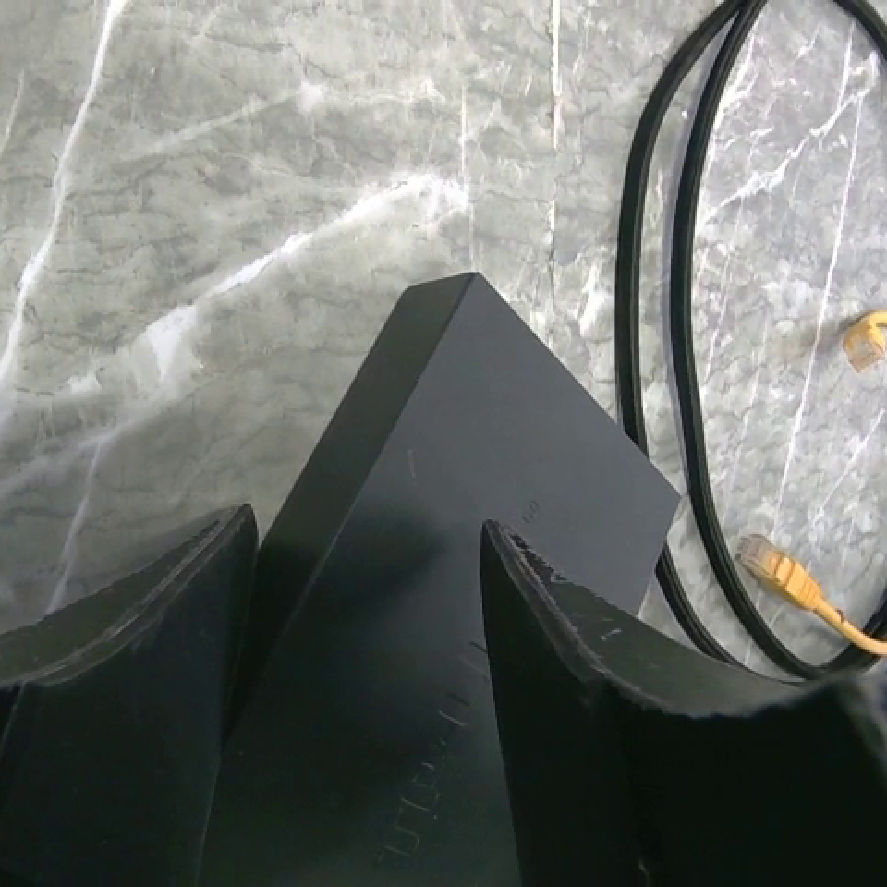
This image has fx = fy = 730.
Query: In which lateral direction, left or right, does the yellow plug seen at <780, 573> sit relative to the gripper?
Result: Right
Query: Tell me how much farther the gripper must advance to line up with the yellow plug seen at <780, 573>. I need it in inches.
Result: 2.4 inches
